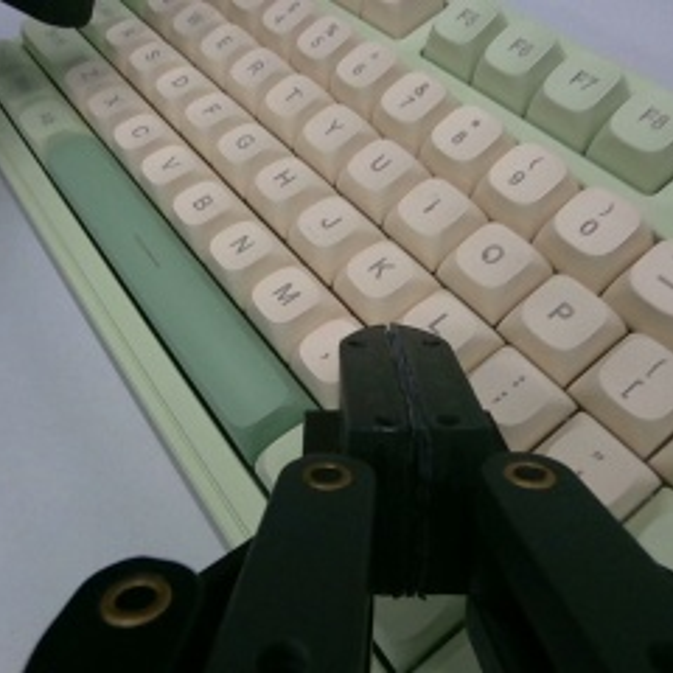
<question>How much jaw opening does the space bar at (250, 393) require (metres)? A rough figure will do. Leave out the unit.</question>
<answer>0.02</answer>
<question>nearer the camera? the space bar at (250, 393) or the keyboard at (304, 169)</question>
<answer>space bar</answer>
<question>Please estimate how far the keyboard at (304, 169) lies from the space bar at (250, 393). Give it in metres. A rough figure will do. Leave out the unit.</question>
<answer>0.06</answer>
